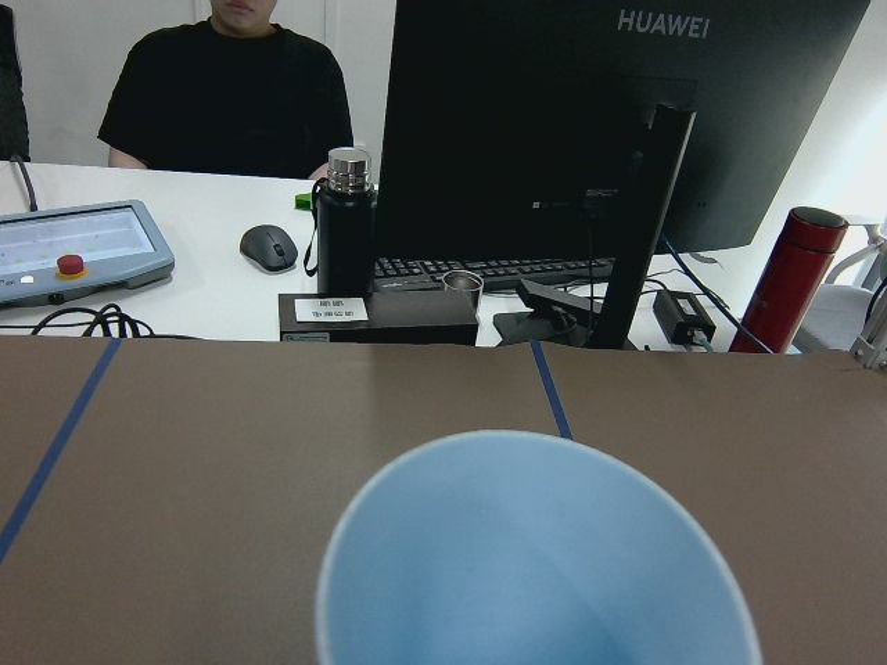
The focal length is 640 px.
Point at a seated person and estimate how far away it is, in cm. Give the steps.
Location: (229, 90)
Endpoints: (118, 79), (345, 93)
Apparent size = sqrt((345 - 118)^2 + (93 - 79)^2) = 227 px
Physical size ≈ 49.5 cm
Distance = focal length * physical size / apparent size = 640 * 49.5 / 227 = 139.6 cm
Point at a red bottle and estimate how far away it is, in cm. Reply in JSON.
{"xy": [789, 284], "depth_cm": 73.4}
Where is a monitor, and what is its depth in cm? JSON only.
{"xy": [610, 125], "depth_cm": 66.5}
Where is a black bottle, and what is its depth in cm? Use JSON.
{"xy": [344, 223], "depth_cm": 70.7}
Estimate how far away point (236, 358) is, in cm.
56.7
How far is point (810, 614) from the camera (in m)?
0.419
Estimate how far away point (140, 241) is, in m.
0.872
